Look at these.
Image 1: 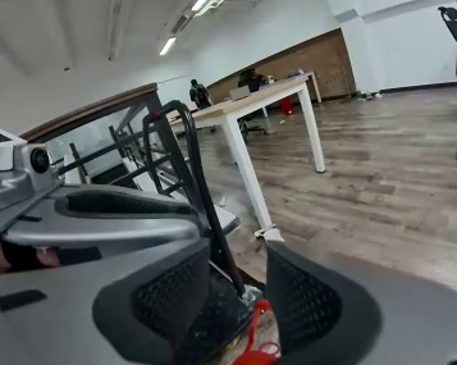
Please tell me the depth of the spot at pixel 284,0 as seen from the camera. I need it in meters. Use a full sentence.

Along the camera's viewing axis, the spot at pixel 284,0 is 3.1m out.

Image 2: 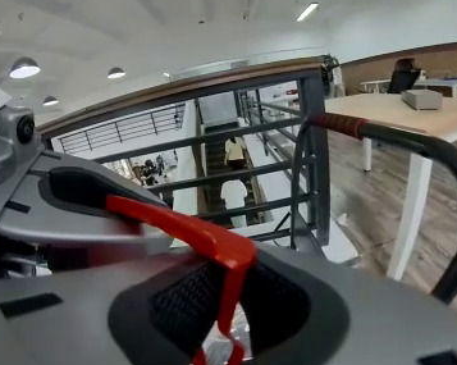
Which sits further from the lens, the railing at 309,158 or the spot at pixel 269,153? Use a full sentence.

From the camera's viewpoint, the farther of the spot at pixel 269,153 and the railing at 309,158 is the spot at pixel 269,153.

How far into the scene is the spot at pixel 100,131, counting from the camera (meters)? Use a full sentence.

Seen from the camera, the spot at pixel 100,131 lies at a depth of 6.9m.

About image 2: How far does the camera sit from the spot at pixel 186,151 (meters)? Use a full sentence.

From the lens, the spot at pixel 186,151 is about 4.7m away.

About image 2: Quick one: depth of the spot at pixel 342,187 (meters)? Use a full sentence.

The picture puts the spot at pixel 342,187 at a depth of 1.6m.

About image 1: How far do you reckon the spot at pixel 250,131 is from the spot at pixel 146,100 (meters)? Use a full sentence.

The distance of the spot at pixel 250,131 from the spot at pixel 146,100 is about 2.8m.

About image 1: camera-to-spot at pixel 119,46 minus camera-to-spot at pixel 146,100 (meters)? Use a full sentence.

From the camera, the spot at pixel 119,46 is more distant than the spot at pixel 146,100 by 3.3m.

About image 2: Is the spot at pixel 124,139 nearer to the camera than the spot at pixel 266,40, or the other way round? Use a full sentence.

For the spot at pixel 266,40 versus the spot at pixel 124,139, closer to the camera is the spot at pixel 266,40.

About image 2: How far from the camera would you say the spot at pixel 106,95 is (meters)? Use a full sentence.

The range from the camera to the spot at pixel 106,95 is 5.7m.

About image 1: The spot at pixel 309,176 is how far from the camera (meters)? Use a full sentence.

Looking through the camera, the spot at pixel 309,176 is about 1.6m away.

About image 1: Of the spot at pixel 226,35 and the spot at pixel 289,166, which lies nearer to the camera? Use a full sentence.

Between the spot at pixel 226,35 and the spot at pixel 289,166, the one closer to the camera is the spot at pixel 289,166.

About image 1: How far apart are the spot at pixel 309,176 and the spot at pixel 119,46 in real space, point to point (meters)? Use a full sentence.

The vector from the spot at pixel 309,176 to the spot at pixel 119,46 has a length of 6.1m.

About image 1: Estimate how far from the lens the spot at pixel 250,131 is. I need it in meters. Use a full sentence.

The spot at pixel 250,131 is at a depth of 3.6m.

